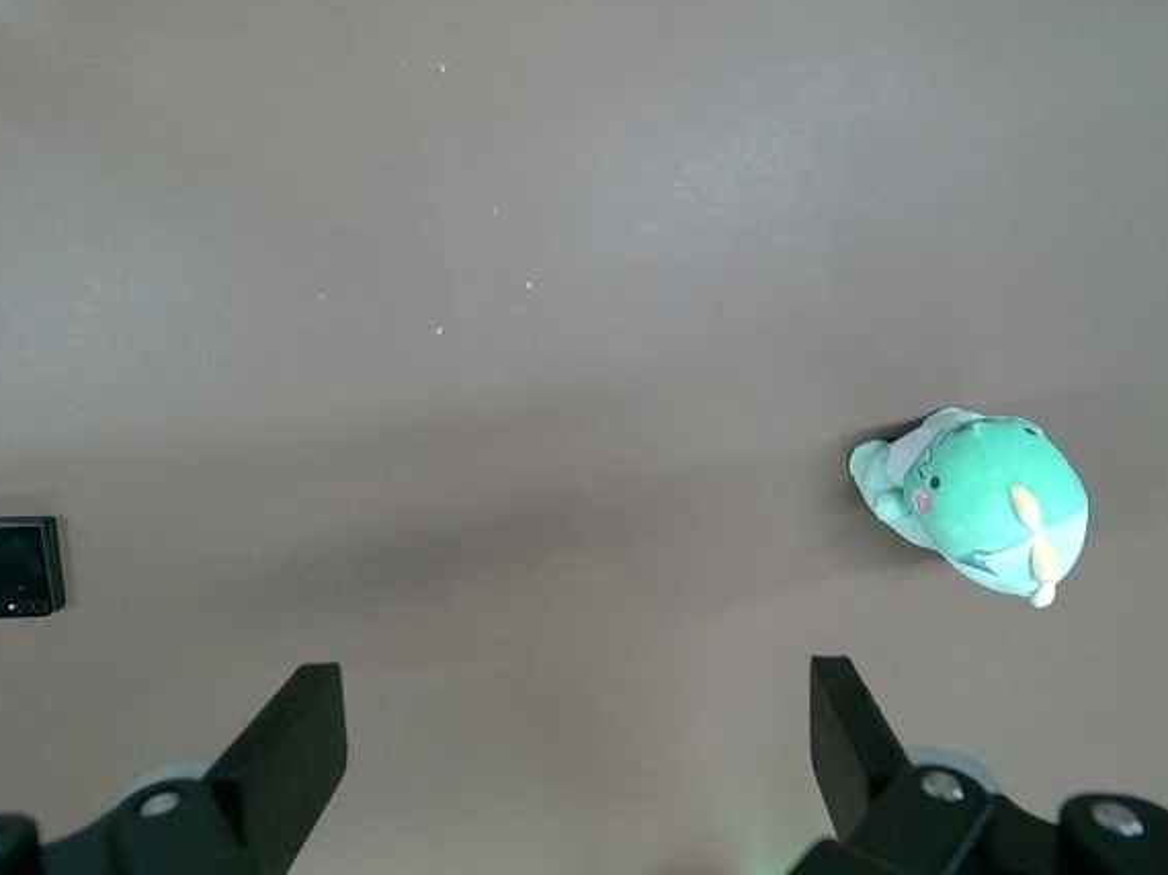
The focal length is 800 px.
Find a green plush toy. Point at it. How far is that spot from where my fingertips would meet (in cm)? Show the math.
Where the fingertips would meet: pixel (577, 675), depth ≈ 16.4 cm
Green plush toy: pixel (974, 486), depth ≈ 48.2 cm
Ahead = object depth − fingertip depth = 48.2 − 16.4 = 31.8 cm
Right of the fingertips ≈ 22.1 cm
Down from the fingertips ≈ 0.1 cm
Straight-line distance = √(ahead² + right² + down²) = √(31.8² + 22.1² + 0.1²) = 38.7 cm
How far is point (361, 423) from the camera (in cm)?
64.9
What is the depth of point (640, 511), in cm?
66.0
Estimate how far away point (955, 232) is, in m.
0.626
